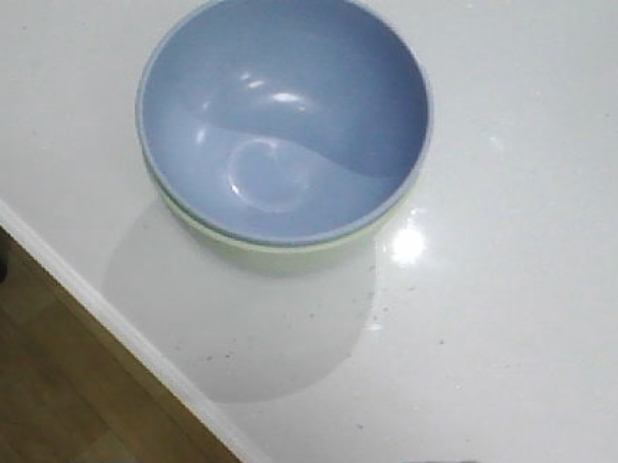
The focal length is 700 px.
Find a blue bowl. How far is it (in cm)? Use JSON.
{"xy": [283, 108], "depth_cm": 37.7}
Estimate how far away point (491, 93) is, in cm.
41.8
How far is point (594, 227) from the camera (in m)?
0.378
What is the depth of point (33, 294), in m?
1.251
